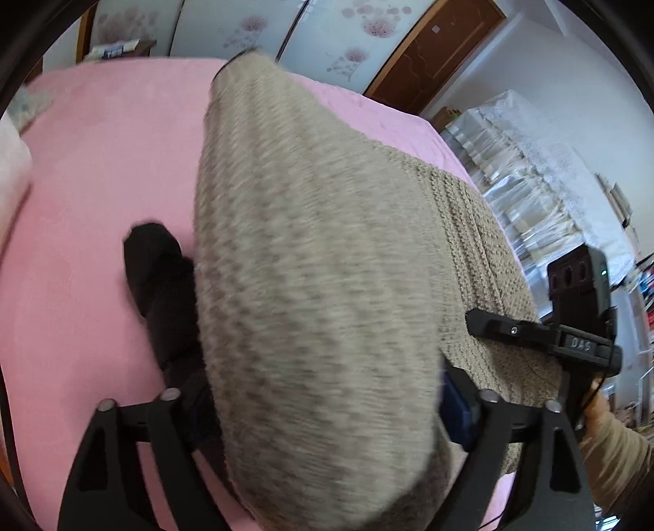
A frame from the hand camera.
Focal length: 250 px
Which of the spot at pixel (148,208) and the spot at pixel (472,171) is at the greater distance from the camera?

spot at pixel (472,171)

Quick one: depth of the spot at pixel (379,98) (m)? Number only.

2.11

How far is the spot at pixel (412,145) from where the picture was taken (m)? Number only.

0.84

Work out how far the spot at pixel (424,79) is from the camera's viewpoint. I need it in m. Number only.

1.89

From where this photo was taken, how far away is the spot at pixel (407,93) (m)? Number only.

2.06

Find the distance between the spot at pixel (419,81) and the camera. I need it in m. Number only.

1.92

